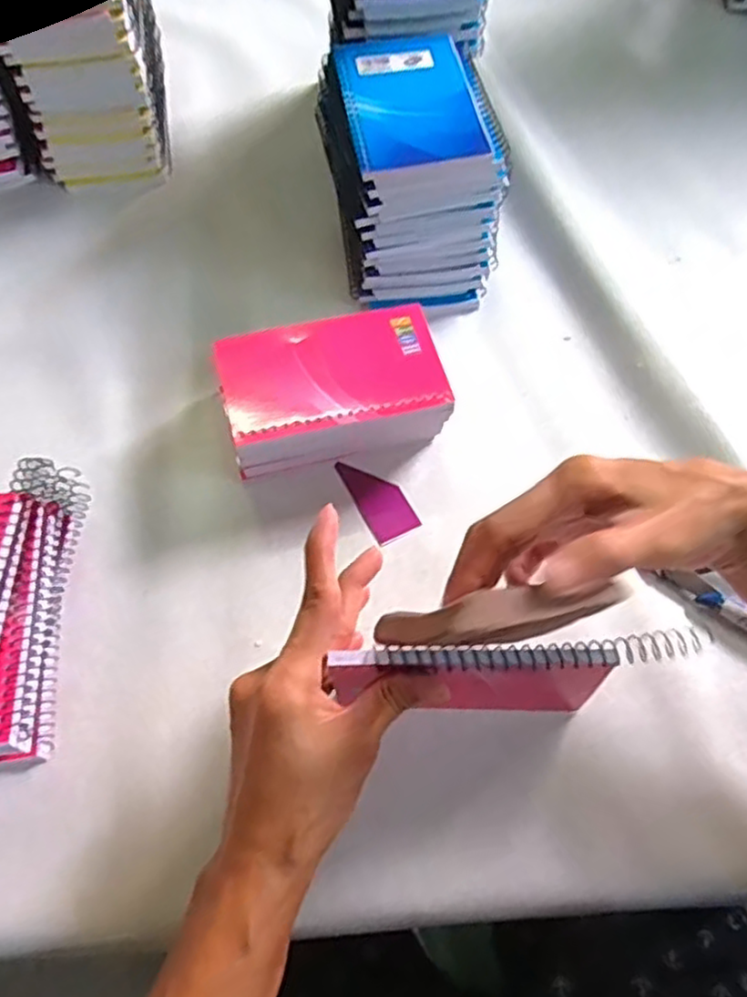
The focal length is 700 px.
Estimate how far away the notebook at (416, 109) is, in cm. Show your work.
Endpoints: (390, 40), (426, 196)
Actual size ~ 10.5 cm
Size in pixels = sqrt((426 - 390)**2 + (196 - 40)**2) = 160 px
Distance from the camera = focal length * actual size / size in pixels = 700 * 10.5 / 160 = 45.9 cm
